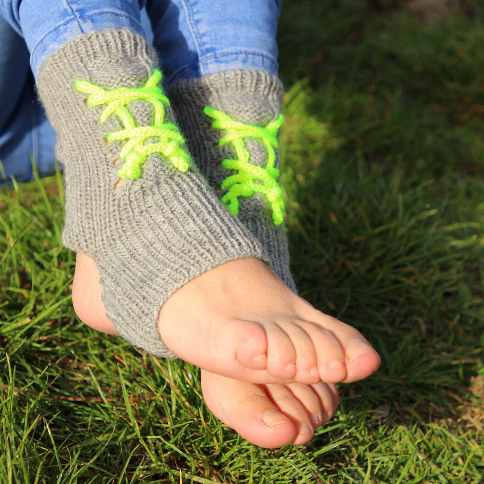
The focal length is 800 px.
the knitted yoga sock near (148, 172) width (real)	8.1 cm
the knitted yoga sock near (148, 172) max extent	21.0 cm
